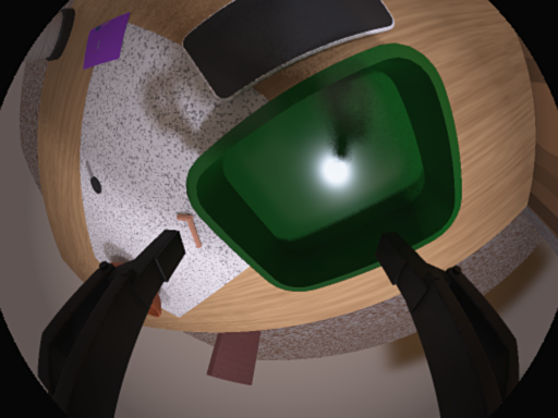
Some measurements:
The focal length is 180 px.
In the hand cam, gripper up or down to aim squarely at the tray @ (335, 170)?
Up.

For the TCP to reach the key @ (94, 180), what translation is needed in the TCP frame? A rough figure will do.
Left: 10 in / up: 1 in / forward: 4 in.

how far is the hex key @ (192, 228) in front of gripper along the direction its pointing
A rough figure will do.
3 in.

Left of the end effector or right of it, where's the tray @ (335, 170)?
Right.

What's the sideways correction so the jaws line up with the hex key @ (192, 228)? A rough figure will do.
Left: 4 in.

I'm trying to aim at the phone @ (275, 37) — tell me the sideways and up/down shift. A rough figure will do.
Left: 0 in / up: 5 in.

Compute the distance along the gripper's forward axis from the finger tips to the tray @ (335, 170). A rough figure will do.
3 in.

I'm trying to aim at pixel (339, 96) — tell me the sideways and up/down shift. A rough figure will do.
Right: 2 in / up: 3 in.

